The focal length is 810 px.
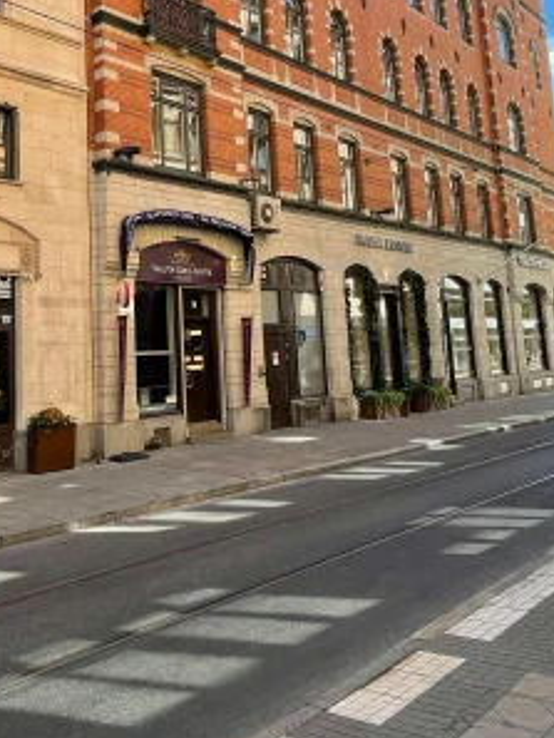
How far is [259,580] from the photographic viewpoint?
8434mm

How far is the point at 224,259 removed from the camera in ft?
66.1

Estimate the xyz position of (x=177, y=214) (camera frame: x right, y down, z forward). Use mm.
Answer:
(-2318, -3632, 18415)

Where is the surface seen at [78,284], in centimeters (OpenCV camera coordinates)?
(-417, -182, 1660)

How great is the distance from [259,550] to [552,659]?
402 cm

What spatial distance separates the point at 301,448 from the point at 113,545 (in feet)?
28.1

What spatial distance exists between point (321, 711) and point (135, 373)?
12911mm

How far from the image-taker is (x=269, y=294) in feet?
73.4

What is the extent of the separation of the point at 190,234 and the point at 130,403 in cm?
438

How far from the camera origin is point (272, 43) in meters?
22.7

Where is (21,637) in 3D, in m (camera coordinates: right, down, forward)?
(-2.11, 2.12, 6.87)

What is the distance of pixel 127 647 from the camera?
21.7 feet

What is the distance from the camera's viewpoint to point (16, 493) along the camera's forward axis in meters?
13.2

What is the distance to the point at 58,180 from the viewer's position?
16149mm

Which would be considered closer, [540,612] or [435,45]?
[540,612]

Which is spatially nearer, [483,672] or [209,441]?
[483,672]

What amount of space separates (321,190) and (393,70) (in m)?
7.85

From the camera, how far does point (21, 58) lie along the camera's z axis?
1525cm

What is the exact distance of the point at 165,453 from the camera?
17.6m

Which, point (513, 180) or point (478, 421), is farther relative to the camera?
point (513, 180)

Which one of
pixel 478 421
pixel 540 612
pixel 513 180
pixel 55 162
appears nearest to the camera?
pixel 540 612

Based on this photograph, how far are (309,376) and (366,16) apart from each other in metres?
13.1

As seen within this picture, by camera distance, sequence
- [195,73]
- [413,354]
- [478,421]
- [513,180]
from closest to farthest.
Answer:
[195,73], [478,421], [413,354], [513,180]
